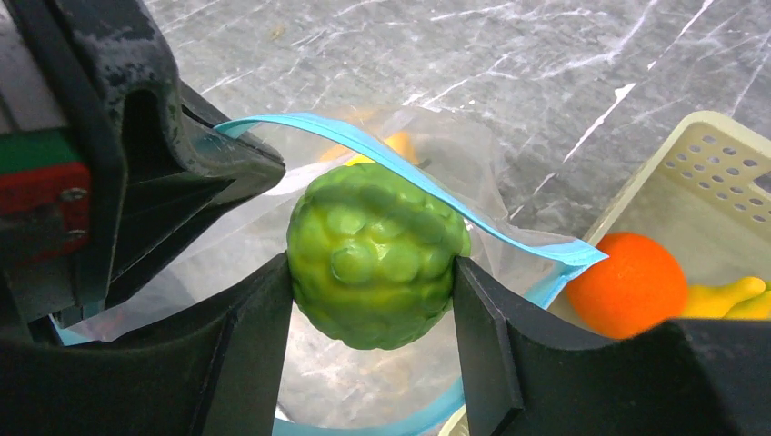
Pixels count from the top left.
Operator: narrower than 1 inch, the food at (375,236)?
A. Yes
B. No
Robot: B
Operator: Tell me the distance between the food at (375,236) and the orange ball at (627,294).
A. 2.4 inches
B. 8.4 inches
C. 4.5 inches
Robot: B
